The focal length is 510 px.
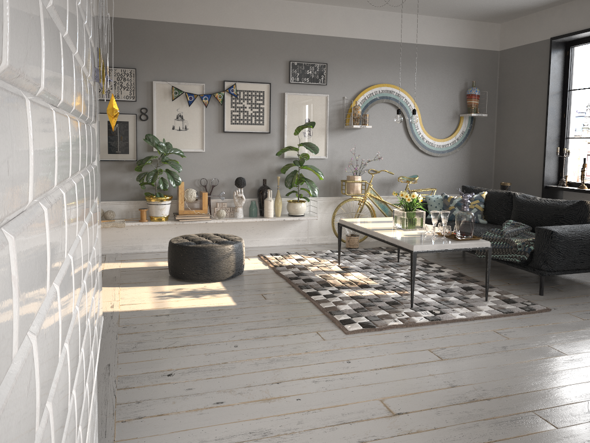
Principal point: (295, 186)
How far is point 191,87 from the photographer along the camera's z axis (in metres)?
5.89

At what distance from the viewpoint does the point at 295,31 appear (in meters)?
6.25

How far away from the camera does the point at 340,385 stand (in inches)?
106

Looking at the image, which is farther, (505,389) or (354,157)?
(354,157)

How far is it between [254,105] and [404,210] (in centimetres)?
241

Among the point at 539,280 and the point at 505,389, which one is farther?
the point at 539,280

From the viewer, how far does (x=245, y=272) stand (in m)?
5.01

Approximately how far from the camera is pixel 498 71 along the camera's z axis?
7.22 meters

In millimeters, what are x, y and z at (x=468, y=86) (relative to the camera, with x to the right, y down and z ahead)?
(2410, -1388, 7095)

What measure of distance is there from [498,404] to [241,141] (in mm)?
4302

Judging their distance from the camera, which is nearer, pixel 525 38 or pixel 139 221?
pixel 139 221

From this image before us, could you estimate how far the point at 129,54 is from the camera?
223 inches

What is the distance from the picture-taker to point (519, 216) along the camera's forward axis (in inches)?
208

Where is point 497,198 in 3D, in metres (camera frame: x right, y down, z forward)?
(2.25, 0.13, 5.67)

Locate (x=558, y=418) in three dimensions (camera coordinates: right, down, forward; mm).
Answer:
(1239, 1091, 2401)

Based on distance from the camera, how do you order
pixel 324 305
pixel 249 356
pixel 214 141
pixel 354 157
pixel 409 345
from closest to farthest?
pixel 249 356, pixel 409 345, pixel 324 305, pixel 214 141, pixel 354 157

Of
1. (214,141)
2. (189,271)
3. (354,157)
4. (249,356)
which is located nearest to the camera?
(249,356)

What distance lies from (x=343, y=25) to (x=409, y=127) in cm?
159

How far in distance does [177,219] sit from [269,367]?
3089mm

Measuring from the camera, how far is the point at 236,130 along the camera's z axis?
610cm

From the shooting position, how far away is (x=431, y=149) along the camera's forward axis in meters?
6.95

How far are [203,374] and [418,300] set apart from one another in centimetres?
199

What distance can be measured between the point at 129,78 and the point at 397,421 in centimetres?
465
